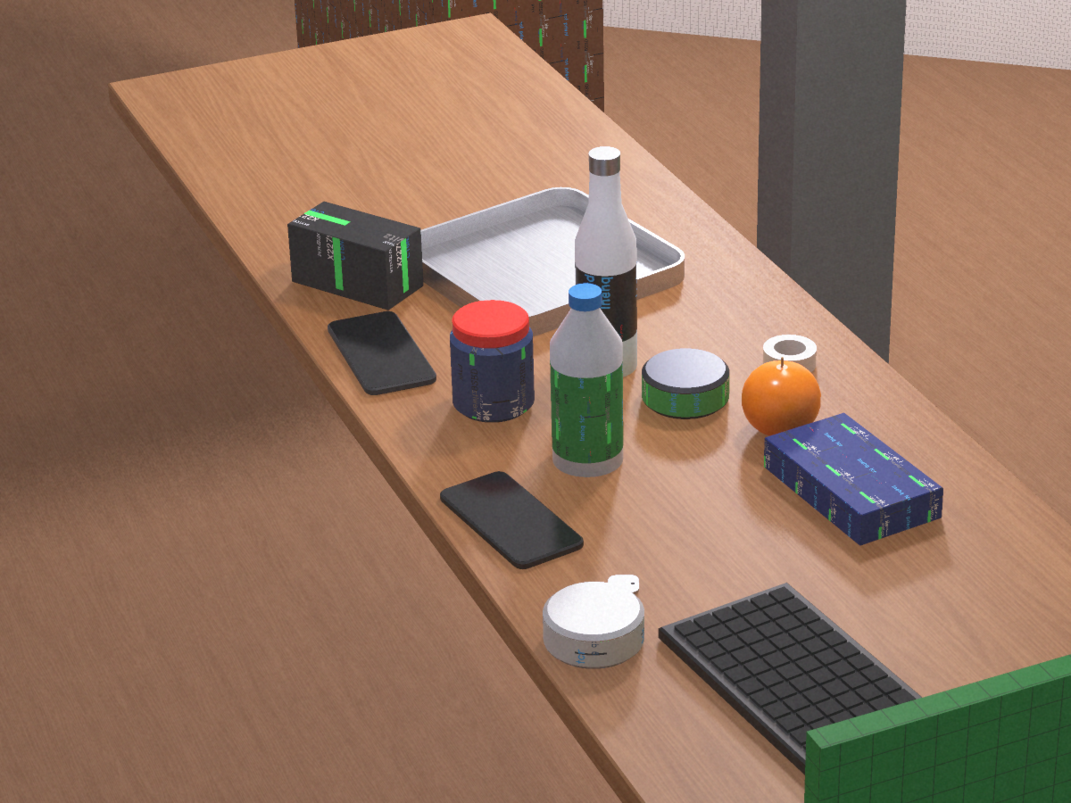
The phone at (381,352) and the bottle at (586,388): distance? Give it in feet. Tell me briefly.

Around 1.0 ft, point to point.

Of the can at (593,625) and the phone at (381,352), is the latter farther from the camera?

yep

How far back from the lens is the surface at (367,365)? Give it in feet. Tell me briefly.

Looks like 8.6 ft.

Guess how far the bottle at (586,388) is from the lens. Give it in feet. Tell me briefly.

Looks like 7.9 ft.

what's the real distance the can at (593,625) to the surface at (831,623)
Give it in feet. Tell me briefly.

Somewhere around 0.7 ft.

For the surface at (178,624) and the surface at (831,623), which is farther from the camera? Tell me briefly.

That's the surface at (178,624).

What's the camera's distance to the surface at (854,324)? Give it in feet. Tell me briefly.

The surface at (854,324) sits about 13.1 ft away.

In the actual world, the surface at (578,662) is how far from the surface at (367,365)? Give it in feet. Tell me briefly.

Approximately 1.8 ft.

